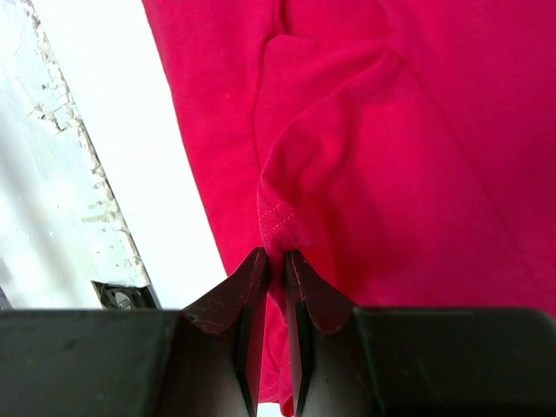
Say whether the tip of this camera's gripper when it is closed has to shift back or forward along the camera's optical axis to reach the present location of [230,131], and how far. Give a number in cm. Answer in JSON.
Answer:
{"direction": "forward", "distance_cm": 4.2}

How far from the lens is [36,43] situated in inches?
10.99

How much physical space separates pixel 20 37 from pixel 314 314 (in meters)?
0.35

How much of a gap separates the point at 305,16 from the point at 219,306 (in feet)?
0.43

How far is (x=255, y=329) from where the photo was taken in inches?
3.93

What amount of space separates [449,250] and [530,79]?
0.07 m

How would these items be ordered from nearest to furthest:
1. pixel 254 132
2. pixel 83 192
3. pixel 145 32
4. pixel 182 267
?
pixel 254 132, pixel 145 32, pixel 182 267, pixel 83 192

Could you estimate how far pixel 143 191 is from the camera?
0.28 metres

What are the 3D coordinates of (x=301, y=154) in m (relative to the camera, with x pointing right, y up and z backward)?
(0.012, 0.025, -0.161)

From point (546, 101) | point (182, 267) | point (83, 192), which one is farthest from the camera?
point (83, 192)

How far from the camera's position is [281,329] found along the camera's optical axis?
19.8 centimetres

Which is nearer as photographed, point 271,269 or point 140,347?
point 140,347

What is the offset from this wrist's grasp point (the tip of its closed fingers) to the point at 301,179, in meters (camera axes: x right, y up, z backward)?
(0.012, 0.034, -0.013)

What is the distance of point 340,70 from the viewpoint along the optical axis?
150 millimetres

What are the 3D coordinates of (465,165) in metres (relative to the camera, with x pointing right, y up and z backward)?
(0.076, 0.017, -0.135)

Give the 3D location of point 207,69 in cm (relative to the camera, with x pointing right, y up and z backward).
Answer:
(-3.7, 7.4, -18.5)

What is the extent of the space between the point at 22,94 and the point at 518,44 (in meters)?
0.39

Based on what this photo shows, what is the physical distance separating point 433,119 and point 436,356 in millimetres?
127

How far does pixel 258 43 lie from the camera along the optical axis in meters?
0.17

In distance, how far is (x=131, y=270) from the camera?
0.33 metres

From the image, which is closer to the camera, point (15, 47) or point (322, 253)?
point (322, 253)

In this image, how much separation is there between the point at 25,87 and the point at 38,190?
0.12 metres

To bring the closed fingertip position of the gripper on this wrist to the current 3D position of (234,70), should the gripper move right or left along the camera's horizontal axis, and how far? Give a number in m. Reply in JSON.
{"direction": "left", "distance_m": 0.021}

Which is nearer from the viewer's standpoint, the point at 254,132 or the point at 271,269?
the point at 271,269

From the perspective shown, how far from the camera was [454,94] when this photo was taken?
13.1 cm

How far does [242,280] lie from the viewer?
0.337 feet

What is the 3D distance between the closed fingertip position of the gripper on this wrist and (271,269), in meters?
0.009
